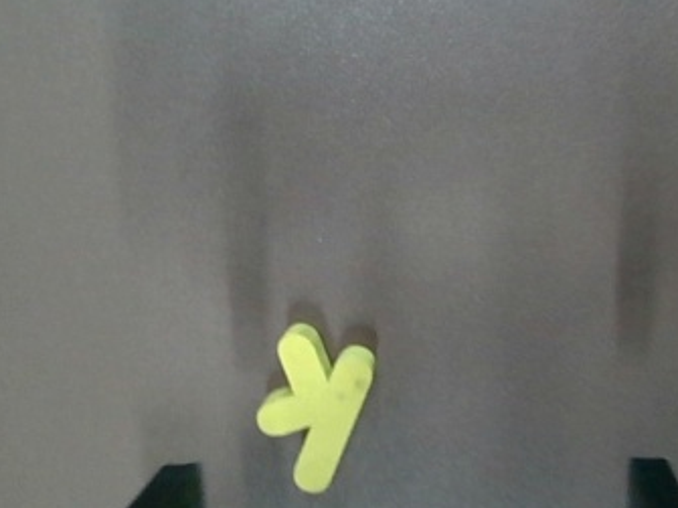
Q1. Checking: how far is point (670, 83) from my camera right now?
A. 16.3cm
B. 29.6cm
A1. A. 16.3cm

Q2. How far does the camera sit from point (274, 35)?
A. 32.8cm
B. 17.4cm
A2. B. 17.4cm

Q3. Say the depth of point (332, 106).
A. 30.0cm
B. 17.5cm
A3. B. 17.5cm

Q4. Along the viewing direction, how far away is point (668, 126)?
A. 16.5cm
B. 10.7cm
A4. A. 16.5cm

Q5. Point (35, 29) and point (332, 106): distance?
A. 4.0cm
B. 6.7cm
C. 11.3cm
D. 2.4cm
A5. B. 6.7cm

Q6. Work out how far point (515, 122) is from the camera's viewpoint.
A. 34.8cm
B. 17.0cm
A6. B. 17.0cm

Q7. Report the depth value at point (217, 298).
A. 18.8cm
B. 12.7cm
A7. A. 18.8cm

